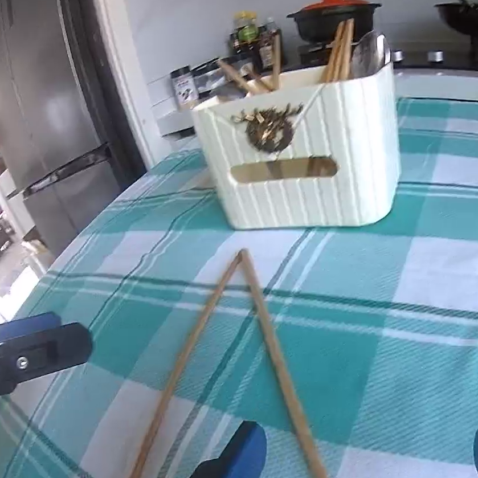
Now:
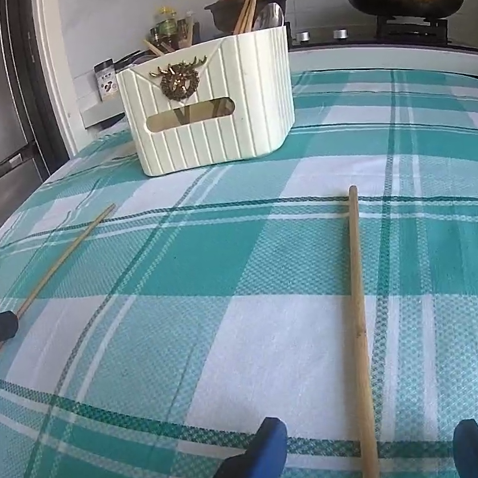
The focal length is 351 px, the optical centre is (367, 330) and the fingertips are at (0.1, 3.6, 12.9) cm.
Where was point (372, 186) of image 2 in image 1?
out of view
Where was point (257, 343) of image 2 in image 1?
out of view
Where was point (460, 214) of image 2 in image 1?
out of view
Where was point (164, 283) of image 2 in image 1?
[265, 406]
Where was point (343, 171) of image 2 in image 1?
[463, 268]
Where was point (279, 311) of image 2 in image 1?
[399, 477]
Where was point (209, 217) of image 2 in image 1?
[312, 315]
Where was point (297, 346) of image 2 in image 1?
out of view
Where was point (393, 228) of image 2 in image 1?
out of view
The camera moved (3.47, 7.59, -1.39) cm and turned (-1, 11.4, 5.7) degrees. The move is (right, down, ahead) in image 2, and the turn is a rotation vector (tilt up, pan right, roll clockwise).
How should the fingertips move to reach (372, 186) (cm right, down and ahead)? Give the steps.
Same point in image 1: out of view, so can't triangulate
Depth by eye ≈ 24.8 cm
Right of the camera ≈ 0.3 cm
Down from the camera ≈ -10.9 cm
Offset = (right, down, depth) - fingertips = (0.3, -10.9, 24.8) - (0.1, 3.6, 12.9) = (0.2, -14.5, 11.9) cm
Between the fingers? no
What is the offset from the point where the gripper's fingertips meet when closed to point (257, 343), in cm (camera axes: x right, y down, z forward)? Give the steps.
Same point in image 1: out of view, so can't triangulate
Depth by eye ≈ 15.9 cm
Right of the camera ≈ -5.2 cm
Down from the camera ≈ 0.6 cm
Offset = (right, down, depth) - fingertips = (-5.2, 0.6, 15.9) - (0.1, 3.6, 12.9) = (-5.3, -3.0, 3.0) cm
Between the fingers? no
